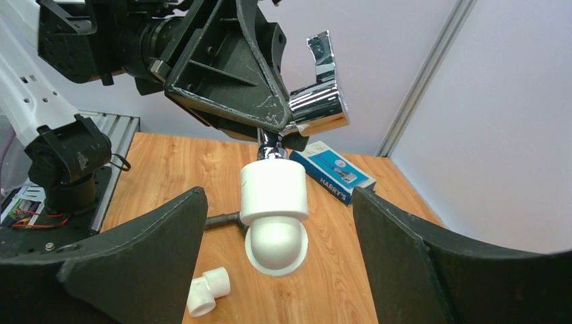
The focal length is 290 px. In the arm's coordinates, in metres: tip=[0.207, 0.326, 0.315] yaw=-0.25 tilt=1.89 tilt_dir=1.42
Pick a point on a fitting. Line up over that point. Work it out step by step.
Fitting: pixel (274, 202)
Spot straight below the gripper: (271, 195)
Error right in the image ~ 0.002 m
Error up in the image ~ -0.007 m
Image right, in the arm's axes = (cos(yaw), sin(yaw)) = (cos(-0.25), sin(-0.25)) = (0.969, -0.247)
Image up, in the arm's axes = (-sin(yaw), cos(yaw)) = (0.247, 0.969)
Move = error right * image right + error up * image up = 0.002 * (0.969, -0.247) + (-0.007) * (0.247, 0.969) = (0.000, -0.007) m
Target = tip + move = (0.207, 0.326) + (0.000, -0.007) = (0.207, 0.319) m
Length of the move = sqrt(0.000**2 + (-0.007)**2) = 0.007 m
Lined up before moving (within 0.02 m)? 0.007 < 0.02, so yes
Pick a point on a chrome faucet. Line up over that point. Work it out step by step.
Chrome faucet: pixel (316, 107)
Spot straight below the gripper: (271, 195)
Error right in the image ~ 0.014 m
Error up in the image ~ 0.035 m
Image right, in the arm's axes = (cos(yaw), sin(yaw)) = (cos(-0.25), sin(-0.25)) = (0.969, -0.247)
Image up, in the arm's axes = (-sin(yaw), cos(yaw)) = (0.247, 0.969)
Move = error right * image right + error up * image up = 0.014 * (0.969, -0.247) + 0.035 * (0.247, 0.969) = (0.022, 0.030) m
Target = tip + move = (0.207, 0.326) + (0.022, 0.030) = (0.229, 0.356) m
Length of the move = sqrt(0.022**2 + 0.030**2) = 0.037 m
Lined up before moving (within 0.02 m)? 0.037 >= 0.02, so no
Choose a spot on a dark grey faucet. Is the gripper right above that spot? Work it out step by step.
Dark grey faucet: pixel (222, 220)
Spot straight below the gripper: (271, 195)
Error right in the image ~ -0.027 m
Error up in the image ~ 0.255 m, ignoring height (the point only appears below the landing spot because of the viewpoint)
Image right, in the arm's axes = (cos(yaw), sin(yaw)) = (cos(-0.25), sin(-0.25)) = (0.969, -0.247)
Image up, in the arm's axes = (-sin(yaw), cos(yaw)) = (0.247, 0.969)
Move = error right * image right + error up * image up = -0.027 * (0.969, -0.247) + 0.255 * (0.247, 0.969) = (0.037, 0.254) m
Target = tip + move = (0.207, 0.326) + (0.037, 0.254) = (0.244, 0.580) m
Length of the move = sqrt(0.037**2 + 0.254**2) = 0.257 m
Lined up (within 0.02 m)? 0.257 >= 0.02, so no
